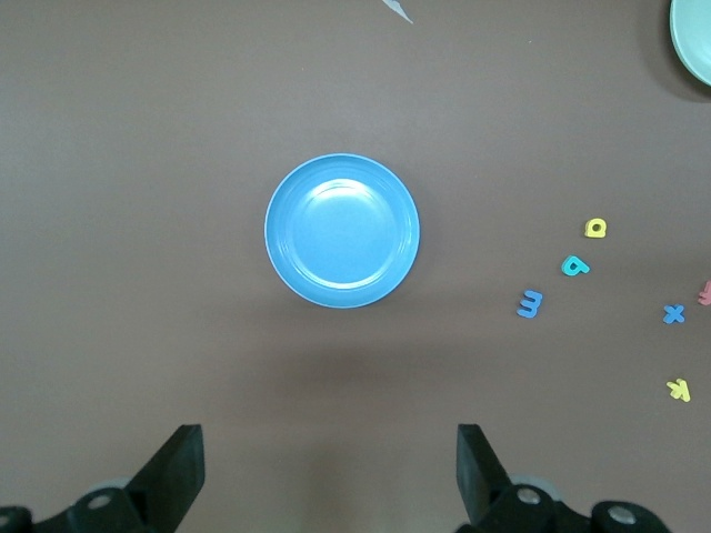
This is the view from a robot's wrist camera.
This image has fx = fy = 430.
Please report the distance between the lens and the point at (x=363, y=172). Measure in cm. 55.0 cm.
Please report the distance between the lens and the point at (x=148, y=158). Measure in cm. 56.2 cm.
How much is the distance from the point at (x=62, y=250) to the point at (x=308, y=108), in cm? 38.7 cm.
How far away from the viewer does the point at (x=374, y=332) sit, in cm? 59.5 cm.
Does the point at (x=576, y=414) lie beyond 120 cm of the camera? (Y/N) N.
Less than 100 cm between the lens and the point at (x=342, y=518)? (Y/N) Y.
